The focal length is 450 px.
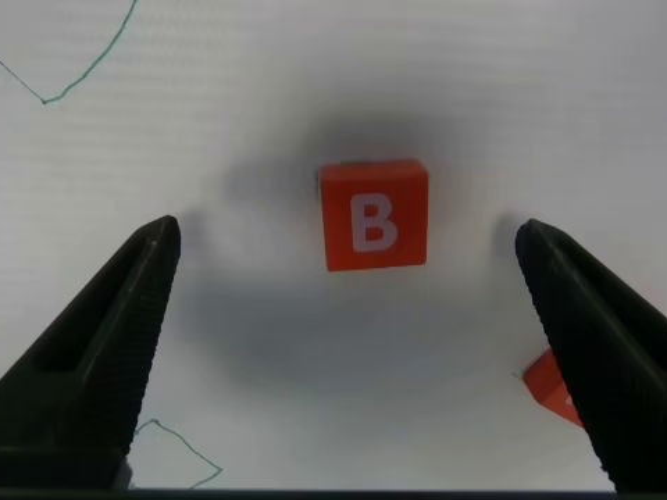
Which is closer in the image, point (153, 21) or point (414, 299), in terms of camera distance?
point (153, 21)

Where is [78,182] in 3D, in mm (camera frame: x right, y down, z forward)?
(-79, -21, 134)

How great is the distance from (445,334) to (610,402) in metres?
0.085

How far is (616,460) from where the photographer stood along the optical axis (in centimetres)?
8.2

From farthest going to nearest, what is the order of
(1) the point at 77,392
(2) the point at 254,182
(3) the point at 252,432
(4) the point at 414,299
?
(3) the point at 252,432 → (4) the point at 414,299 → (2) the point at 254,182 → (1) the point at 77,392

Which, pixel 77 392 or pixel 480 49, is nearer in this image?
pixel 77 392

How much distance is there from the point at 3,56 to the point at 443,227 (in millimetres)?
138

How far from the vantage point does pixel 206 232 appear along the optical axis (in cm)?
14.4

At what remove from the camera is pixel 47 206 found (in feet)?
0.447

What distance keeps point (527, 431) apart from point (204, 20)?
0.194 m

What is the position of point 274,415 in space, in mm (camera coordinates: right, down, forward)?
(-24, 67, 179)

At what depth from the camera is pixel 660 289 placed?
16.5 cm

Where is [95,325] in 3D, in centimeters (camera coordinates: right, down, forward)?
(-4.5, 1.4, 8.3)

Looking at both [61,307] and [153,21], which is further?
[61,307]

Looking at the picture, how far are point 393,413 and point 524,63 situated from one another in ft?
0.438

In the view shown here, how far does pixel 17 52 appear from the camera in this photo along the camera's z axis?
11.8 cm

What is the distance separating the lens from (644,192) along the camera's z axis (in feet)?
0.487

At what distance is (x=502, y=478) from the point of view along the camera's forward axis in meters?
0.203

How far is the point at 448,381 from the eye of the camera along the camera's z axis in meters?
0.177

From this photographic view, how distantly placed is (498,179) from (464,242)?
0.074ft

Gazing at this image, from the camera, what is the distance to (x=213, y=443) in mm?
184

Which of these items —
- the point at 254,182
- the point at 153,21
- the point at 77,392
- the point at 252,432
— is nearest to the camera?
the point at 77,392

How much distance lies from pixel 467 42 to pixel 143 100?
3.65 inches
